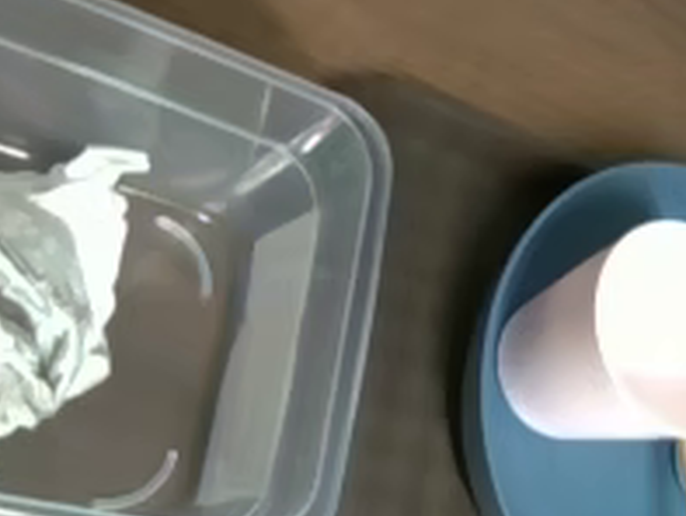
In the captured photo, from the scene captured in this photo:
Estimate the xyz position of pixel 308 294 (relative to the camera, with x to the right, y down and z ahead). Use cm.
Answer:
(-0.9, 1.1, 34.5)

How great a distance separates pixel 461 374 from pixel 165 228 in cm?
12.2

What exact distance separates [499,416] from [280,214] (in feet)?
0.400

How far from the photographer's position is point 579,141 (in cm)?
49.3

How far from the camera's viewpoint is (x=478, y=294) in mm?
449

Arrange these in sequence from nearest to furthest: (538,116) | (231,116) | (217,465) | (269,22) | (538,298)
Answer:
1. (231,116)
2. (217,465)
3. (538,298)
4. (269,22)
5. (538,116)

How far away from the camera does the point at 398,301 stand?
43.3cm

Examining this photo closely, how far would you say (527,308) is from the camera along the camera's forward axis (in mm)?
414

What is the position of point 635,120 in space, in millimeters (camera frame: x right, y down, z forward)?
(134, -63, 511)

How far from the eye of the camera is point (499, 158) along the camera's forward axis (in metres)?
0.470

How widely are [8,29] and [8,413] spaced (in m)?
0.104

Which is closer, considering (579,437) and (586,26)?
(579,437)

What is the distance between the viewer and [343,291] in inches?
12.80

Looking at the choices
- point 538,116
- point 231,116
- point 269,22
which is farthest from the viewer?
point 538,116

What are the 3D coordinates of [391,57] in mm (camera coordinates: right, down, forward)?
(21, -79, 463)

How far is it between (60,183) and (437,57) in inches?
6.88

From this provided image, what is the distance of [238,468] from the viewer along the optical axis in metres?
0.355

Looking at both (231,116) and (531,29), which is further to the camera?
(531,29)

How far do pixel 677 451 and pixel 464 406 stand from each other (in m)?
0.093

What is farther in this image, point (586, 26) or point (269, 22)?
point (586, 26)

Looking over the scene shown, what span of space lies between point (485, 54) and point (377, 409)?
0.164m

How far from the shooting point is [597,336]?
1.177 feet

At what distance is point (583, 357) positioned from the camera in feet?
1.204
